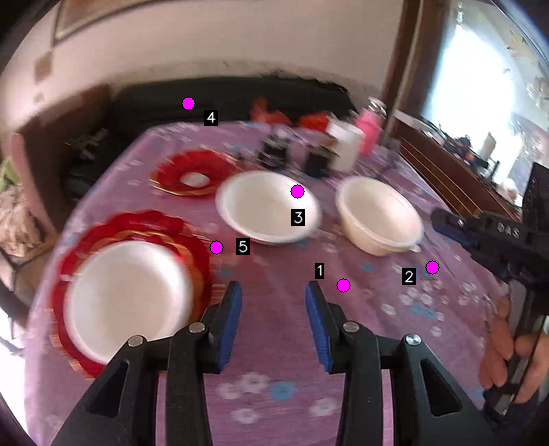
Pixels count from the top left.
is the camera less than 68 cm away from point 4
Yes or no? no
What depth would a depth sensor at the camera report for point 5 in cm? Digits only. 26.4
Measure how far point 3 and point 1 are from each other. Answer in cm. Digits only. 15.1
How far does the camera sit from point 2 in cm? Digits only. 29.3
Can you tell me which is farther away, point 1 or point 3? point 3
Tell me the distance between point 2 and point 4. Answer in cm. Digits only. 151.2
